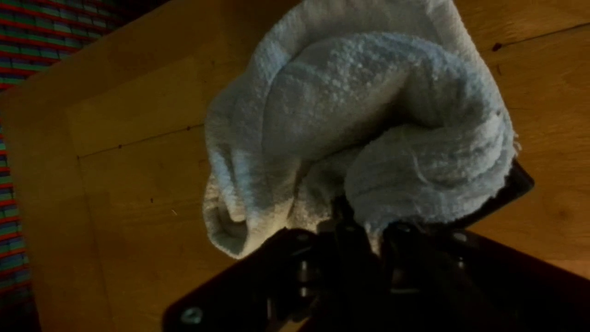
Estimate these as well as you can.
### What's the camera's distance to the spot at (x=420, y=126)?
roughly 0.136 meters

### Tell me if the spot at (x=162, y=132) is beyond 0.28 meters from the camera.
yep

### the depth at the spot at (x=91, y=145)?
roughly 0.482 meters

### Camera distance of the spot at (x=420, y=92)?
roughly 0.129 meters

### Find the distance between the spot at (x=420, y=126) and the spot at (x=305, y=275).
roughly 0.074 meters

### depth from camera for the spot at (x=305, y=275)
roughly 0.120 meters

